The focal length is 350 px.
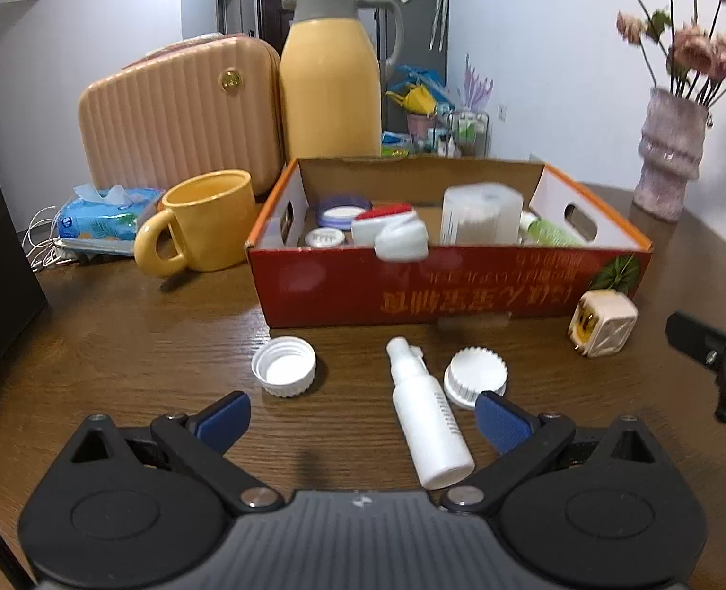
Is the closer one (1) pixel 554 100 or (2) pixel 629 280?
(2) pixel 629 280

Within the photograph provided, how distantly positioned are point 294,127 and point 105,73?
2823mm

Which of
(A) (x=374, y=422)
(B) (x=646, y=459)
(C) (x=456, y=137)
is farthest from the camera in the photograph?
(C) (x=456, y=137)

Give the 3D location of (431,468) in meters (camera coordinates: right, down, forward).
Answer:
(0.031, 0.079, 0.147)

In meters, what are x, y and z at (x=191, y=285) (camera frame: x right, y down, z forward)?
(-0.167, -0.010, 0.317)

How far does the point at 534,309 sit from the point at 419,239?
6.04 inches

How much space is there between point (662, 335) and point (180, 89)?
1.987 feet

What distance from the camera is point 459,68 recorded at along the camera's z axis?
6.948ft

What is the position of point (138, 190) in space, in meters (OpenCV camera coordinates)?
(-0.295, -0.139, 0.383)

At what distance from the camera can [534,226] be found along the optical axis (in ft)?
1.124

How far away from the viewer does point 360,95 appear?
0.405m

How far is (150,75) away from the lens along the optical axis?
0.333 meters

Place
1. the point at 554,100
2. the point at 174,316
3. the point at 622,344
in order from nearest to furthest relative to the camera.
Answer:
1. the point at 622,344
2. the point at 174,316
3. the point at 554,100

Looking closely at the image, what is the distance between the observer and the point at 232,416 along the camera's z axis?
0.116m

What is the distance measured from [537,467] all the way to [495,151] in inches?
78.97

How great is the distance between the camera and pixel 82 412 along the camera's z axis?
0.193 m

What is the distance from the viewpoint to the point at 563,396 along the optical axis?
20.3 centimetres

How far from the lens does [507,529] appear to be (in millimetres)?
47

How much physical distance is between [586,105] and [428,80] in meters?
1.523

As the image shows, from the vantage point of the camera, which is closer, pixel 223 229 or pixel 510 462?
pixel 510 462

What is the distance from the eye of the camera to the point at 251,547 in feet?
0.141

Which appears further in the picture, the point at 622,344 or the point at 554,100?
the point at 554,100

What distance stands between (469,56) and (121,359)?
2531mm
